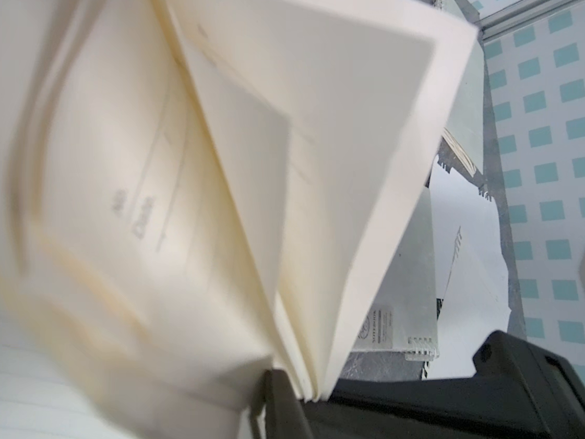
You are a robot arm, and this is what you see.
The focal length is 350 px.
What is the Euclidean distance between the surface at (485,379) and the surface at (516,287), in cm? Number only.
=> 53.3
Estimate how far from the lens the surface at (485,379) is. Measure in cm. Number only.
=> 13.8
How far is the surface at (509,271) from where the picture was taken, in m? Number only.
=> 0.581
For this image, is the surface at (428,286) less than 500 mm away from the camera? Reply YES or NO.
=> YES
